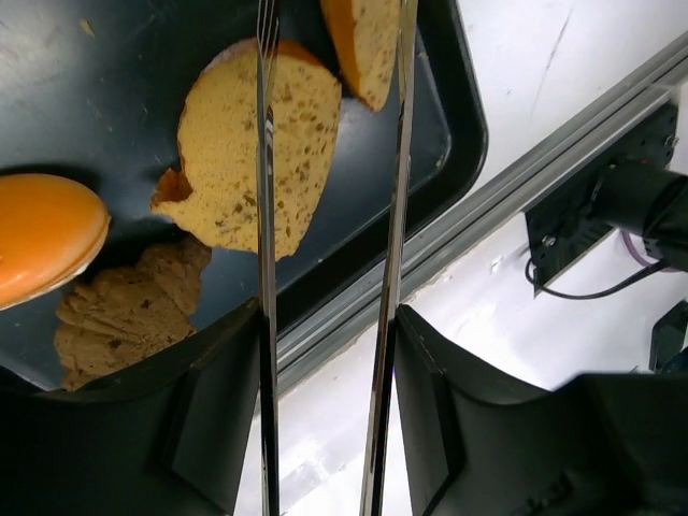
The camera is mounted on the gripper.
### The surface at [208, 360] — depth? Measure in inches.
About 3.6 in.

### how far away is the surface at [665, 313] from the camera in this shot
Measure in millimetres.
About 680 mm.

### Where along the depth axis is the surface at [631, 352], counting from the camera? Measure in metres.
About 0.689 m.

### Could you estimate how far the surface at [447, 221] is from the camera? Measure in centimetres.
About 34.8 cm.

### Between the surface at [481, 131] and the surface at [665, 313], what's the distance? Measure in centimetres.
About 60.7 cm.

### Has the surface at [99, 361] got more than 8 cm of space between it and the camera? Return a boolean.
True

